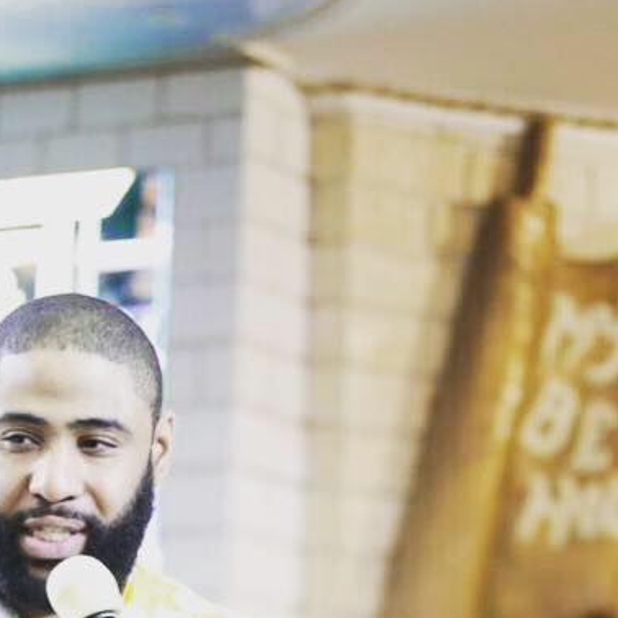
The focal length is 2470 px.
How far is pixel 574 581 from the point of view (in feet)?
24.3

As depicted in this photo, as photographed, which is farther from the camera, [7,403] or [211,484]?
[211,484]

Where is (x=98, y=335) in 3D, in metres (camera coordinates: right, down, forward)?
(-0.20, 0.03, 2.35)

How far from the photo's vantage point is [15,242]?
7568mm

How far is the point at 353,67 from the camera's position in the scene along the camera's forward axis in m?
7.50

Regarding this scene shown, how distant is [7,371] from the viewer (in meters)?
2.33

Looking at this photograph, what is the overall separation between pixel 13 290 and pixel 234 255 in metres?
0.69

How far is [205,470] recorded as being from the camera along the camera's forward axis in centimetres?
720

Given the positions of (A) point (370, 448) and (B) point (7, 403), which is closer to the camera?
(B) point (7, 403)

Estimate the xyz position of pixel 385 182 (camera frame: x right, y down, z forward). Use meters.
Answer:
(0.23, -0.39, 7.56)

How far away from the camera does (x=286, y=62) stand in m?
7.47

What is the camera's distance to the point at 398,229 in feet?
24.8

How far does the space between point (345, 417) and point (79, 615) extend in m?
5.35

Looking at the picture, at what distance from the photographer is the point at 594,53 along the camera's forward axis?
288 inches

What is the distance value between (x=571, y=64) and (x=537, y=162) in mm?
392

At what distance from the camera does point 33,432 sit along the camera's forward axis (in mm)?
2310

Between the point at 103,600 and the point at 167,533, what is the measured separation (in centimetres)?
514

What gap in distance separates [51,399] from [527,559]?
17.2 ft

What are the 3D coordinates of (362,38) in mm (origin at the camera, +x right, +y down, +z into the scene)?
(156, -794, 7272)

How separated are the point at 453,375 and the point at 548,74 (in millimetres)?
953
